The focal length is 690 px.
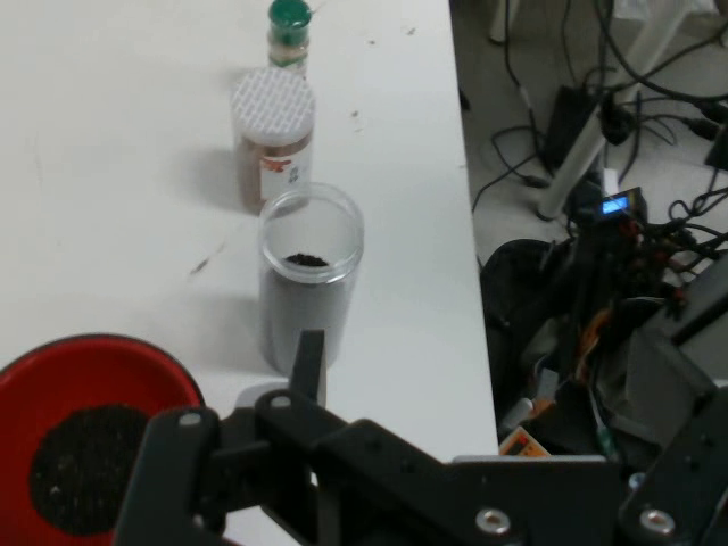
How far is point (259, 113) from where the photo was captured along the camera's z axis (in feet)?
1.685

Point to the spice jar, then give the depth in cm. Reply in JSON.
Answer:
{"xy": [272, 135], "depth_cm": 51.0}

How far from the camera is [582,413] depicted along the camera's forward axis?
917mm

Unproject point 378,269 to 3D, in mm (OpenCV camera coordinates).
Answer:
(11, -3, 600)

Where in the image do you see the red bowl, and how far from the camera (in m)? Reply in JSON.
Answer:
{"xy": [104, 347], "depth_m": 0.479}

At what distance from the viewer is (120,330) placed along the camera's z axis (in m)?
0.547

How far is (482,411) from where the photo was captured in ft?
1.802

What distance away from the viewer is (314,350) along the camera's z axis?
0.173m

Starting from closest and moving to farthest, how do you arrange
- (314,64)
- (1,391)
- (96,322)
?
(1,391)
(96,322)
(314,64)

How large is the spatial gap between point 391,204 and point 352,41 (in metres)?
0.204

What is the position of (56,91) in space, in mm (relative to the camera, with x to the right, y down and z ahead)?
(-288, -169, 647)

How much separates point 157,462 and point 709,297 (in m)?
0.663

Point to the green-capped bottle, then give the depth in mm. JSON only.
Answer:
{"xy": [289, 27], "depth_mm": 585}

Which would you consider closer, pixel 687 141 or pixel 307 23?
pixel 307 23

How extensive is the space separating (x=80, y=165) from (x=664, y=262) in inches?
26.06

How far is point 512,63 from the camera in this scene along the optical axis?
1.507 metres

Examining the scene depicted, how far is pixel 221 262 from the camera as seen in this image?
585 millimetres

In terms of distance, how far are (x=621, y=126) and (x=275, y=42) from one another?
47.3 cm

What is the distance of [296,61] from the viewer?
24.43 inches

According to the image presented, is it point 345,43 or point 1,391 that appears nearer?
point 1,391

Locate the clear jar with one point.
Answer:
(311, 284)
